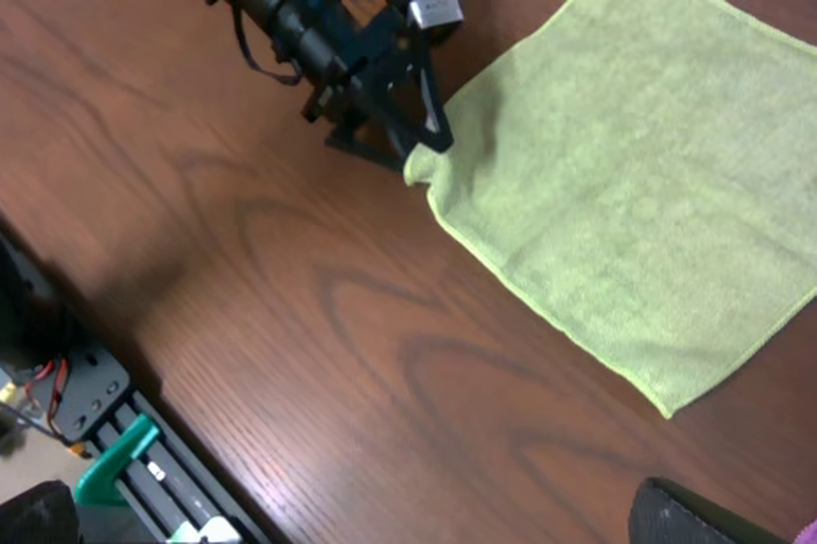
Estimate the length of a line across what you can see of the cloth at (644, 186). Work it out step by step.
Actual size ≈ 30.0 cm
Edges: (523, 299), (799, 43)
Apparent size = √((799 − 523)² + (299 − 43)²) = 376 px
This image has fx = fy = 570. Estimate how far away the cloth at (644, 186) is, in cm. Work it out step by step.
Depth = focal length × actual size / apparent size = 570 × 30.0 / 376 = 45.5 cm
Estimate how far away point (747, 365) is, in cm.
37.1
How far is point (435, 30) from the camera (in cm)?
43.9
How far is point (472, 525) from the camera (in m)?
0.379
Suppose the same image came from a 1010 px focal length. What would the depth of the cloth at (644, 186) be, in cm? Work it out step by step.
Depth = focal length × actual size / apparent size = 1010 × 30.0 / 376 = 80.6 cm
